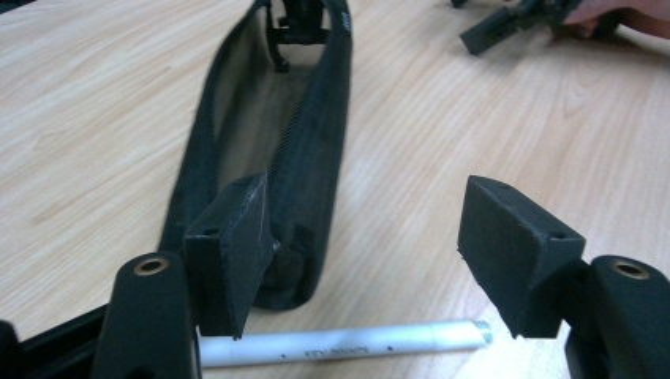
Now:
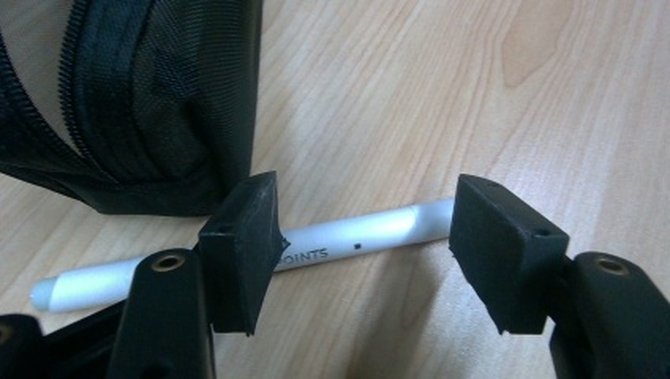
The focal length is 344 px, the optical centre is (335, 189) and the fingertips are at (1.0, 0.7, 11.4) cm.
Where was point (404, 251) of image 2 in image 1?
[422, 357]
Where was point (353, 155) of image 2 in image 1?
[389, 276]
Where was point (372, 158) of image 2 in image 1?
[403, 280]
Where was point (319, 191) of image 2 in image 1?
[363, 301]
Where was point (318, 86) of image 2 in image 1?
[368, 220]
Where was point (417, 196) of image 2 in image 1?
[434, 315]
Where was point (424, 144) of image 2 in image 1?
[441, 274]
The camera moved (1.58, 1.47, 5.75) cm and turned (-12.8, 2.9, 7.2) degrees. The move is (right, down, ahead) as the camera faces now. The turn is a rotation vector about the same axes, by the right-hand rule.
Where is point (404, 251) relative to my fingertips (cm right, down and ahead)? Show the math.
Match in image 1: (422, 357)
Lens distortion: small
With the camera's turn undone = (422, 357) rotated by (12.8, -2.9, -7.2) degrees = (412, 259)
Disparity in x = 412 - 404 = 8 px, too small to triangulate
Depth ~ 11.9 cm
Right of the camera = (x - centre x) * depth / focal length = (404 - 335) * 11.9 / 344 = 2.4 cm
Down from the camera = (y - centre y) * depth / focal length = (251 - 189) * 11.9 / 344 = 2.1 cm
From the fingertips = (right, down, depth) - fingertips = (2.4, 2.1, 11.9) - (1.0, 0.7, 11.4) = (1.4, 1.4, 0.5) cm
Between the fingers? maybe
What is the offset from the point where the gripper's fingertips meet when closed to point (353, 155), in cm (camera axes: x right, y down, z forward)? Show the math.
Match in image 1: (389, 276)
Lens distortion: small
With the camera's turn undone = (389, 276) rotated by (12.8, -2.9, -7.2) degrees = (375, 191)
Disparity in y = 191 - 155 = 36 px
Pixels from centre = 191 - 189 = 2 px
Depth = (focal length * move down - pixels from centre * move ahead) / disparity = (344 * 1.47 - 2 * 5.75) / 36 = (505.68 - 11.5) / 36 = 494.18 / 36 = 13.7 cm
Right of the camera = (x - centre x) * depth / focal length = (353 - 335) * 13.7 / 344 = 0.7 cm
Down from the camera = (y - centre y) * depth / focal length = (155 - 189) * 13.7 / 344 = -1.4 cm
From the fingertips = (right, down, depth) - fingertips = (0.7, -1.4, 13.7) - (1.0, 0.7, 11.4) = (-0.3, -2.1, 2.3) cm
Between the fingers? no
